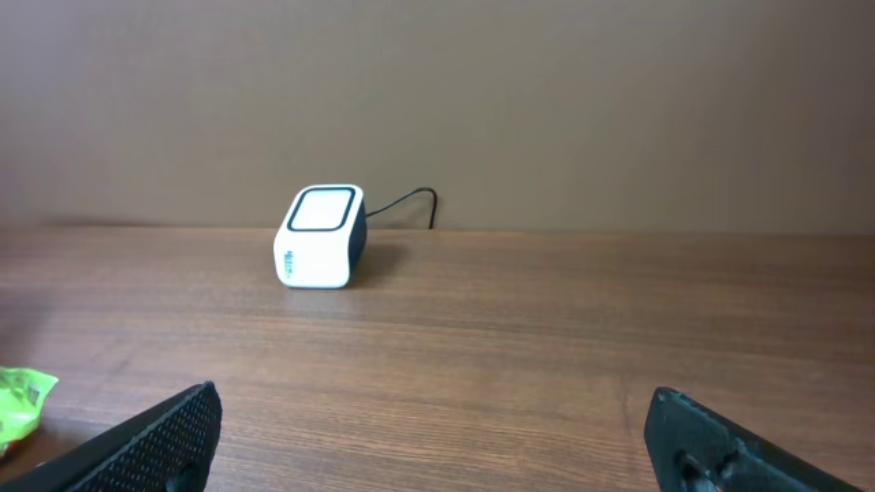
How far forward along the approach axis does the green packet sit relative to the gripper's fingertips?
17.3 centimeters
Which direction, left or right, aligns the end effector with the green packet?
left
